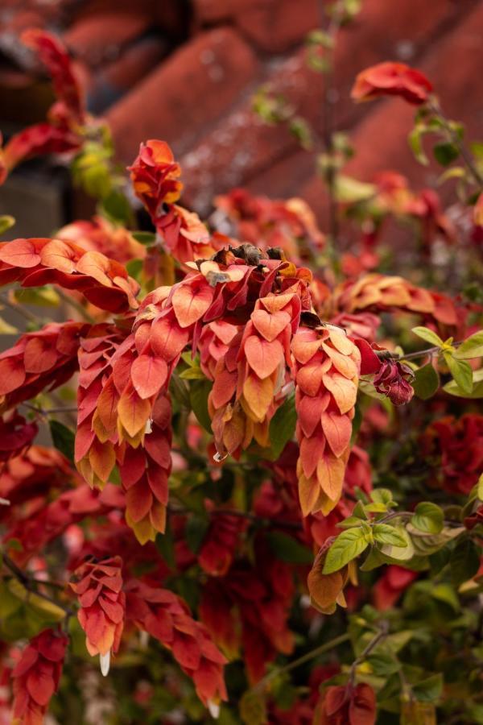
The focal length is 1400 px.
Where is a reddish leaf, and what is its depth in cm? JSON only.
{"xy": [148, 374], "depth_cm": 59.2}
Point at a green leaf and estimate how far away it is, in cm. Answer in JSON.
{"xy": [282, 426], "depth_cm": 64.5}
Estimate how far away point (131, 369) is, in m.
0.60
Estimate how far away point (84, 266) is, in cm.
65.3
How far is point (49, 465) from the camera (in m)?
0.82
